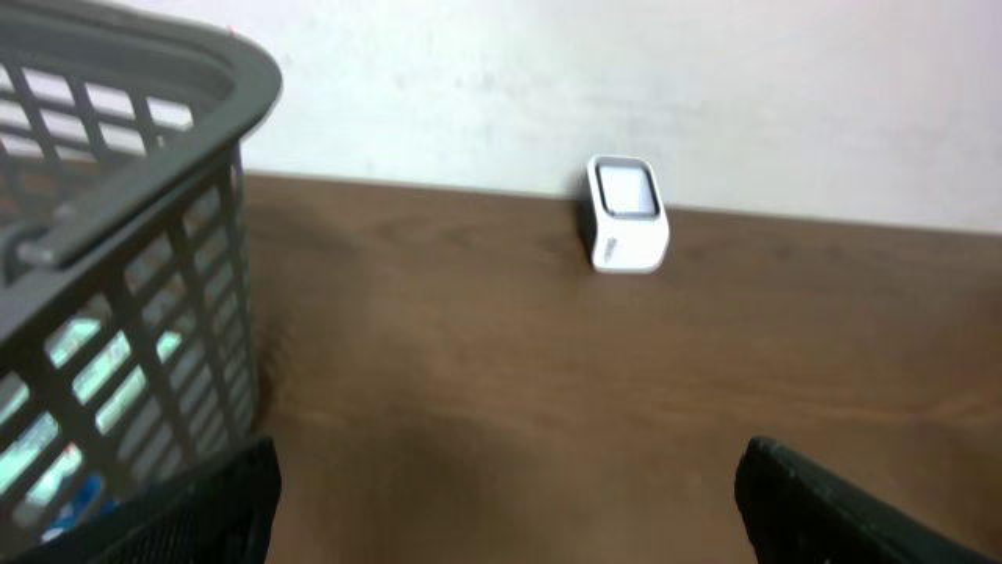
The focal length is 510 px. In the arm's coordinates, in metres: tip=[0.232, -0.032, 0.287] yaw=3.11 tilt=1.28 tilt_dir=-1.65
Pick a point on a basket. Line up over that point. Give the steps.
Basket: at (136, 93)
Where the gripper would land: below the picture
Gap right in the picture ~ -0.190 m
Gap up in the picture ~ 0.216 m
Picture right, in the arm's axes = (cos(yaw), sin(yaw)) = (cos(3.11), sin(3.11)) = (-1.000, 0.032)
Picture up, in the arm's axes = (-sin(yaw), cos(yaw)) = (-0.032, -1.000)
Move = gap right * picture right + gap up * picture up = -0.190 * (-1.000, 0.032) + 0.216 * (-0.032, -1.000) = (0.183, -0.222) m
New position = tip + move = (0.232, -0.032) + (0.183, -0.222) = (0.415, -0.254) m
Length of the move = sqrt(0.183**2 + (-0.222)**2) = 0.288 m
Lined up before moving (within 0.02 m)? 0.288 >= 0.02, so no
